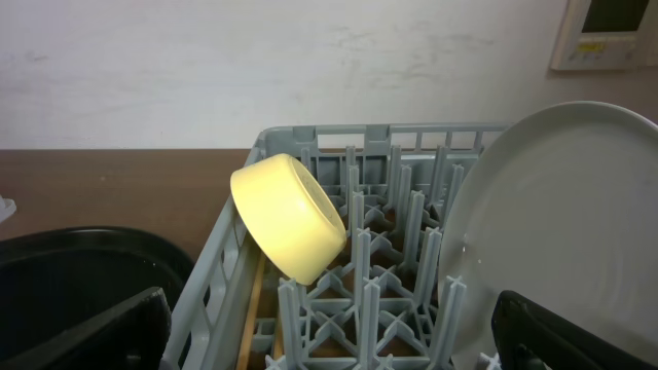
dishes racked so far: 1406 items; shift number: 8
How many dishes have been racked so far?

So far, 1406 items have been racked.

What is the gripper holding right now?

Nothing.

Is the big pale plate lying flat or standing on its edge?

The plate is standing on its edge.

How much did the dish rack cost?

Can't tell from the photo.

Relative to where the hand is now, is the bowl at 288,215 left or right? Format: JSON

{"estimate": "left"}

